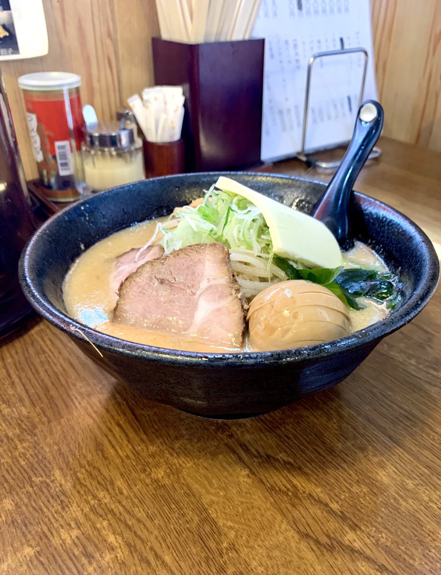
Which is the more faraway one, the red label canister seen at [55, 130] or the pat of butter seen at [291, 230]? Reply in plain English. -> Measured from the camera, the farther of the red label canister seen at [55, 130] and the pat of butter seen at [291, 230] is the red label canister.
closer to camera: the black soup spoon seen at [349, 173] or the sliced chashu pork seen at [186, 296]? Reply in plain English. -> For the black soup spoon seen at [349, 173] versus the sliced chashu pork seen at [186, 296], closer to the camera is the sliced chashu pork.
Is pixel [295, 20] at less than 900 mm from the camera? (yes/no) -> Yes
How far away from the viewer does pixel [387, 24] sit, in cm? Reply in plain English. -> Along the camera's viewing axis, pixel [387, 24] is 66.6 cm out.
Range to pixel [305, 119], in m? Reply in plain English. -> Measured from the camera, pixel [305, 119] is 0.613 m away.
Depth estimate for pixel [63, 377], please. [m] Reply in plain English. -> Measured from the camera, pixel [63, 377] is 0.353 m away.
